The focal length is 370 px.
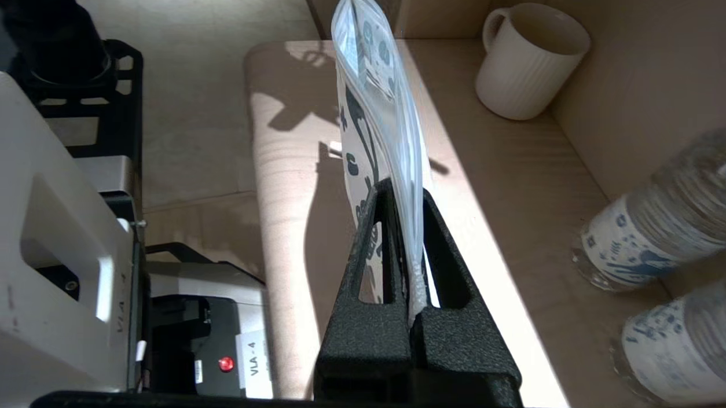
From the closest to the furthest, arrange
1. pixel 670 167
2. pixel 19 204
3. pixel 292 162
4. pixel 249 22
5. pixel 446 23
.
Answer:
pixel 19 204, pixel 670 167, pixel 292 162, pixel 446 23, pixel 249 22

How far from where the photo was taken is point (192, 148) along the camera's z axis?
4.212ft

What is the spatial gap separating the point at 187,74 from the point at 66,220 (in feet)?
4.49

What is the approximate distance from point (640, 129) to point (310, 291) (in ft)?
1.17

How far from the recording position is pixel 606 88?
0.40m

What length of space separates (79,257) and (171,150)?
1.03m

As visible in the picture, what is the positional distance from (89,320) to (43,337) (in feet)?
0.23

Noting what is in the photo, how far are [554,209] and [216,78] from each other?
4.678 feet

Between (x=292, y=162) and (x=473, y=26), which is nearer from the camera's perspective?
(x=292, y=162)

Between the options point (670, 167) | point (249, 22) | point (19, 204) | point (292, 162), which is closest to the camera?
point (19, 204)

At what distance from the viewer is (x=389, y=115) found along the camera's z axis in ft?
0.41

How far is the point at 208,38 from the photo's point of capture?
160.4 centimetres

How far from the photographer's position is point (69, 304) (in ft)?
0.87

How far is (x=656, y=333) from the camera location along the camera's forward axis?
0.27 meters

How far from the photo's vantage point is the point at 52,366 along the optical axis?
25.0cm

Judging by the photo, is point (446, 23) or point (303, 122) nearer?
point (303, 122)

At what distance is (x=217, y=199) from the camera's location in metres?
1.18

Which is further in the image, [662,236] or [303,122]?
[303,122]

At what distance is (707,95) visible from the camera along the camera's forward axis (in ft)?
1.01

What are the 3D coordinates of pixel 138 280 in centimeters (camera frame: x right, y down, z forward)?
(-25.1, 8.5, 41.8)

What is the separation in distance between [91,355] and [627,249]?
0.44m

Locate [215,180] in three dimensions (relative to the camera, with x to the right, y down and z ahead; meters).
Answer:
(-0.482, -0.077, 1.222)

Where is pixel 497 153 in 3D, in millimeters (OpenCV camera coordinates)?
(153, -57, 426)
